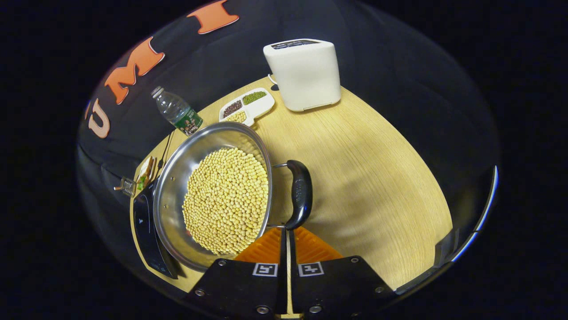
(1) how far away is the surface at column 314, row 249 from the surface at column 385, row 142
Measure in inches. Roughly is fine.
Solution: approx. 8 in
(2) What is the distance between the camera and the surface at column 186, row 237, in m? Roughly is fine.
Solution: approx. 0.19 m
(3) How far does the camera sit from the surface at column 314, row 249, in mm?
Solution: approx. 88 mm
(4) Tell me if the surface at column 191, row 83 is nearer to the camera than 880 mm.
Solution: yes
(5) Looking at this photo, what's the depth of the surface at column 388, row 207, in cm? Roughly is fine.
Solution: approx. 14 cm
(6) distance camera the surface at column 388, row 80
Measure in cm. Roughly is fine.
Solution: approx. 39 cm
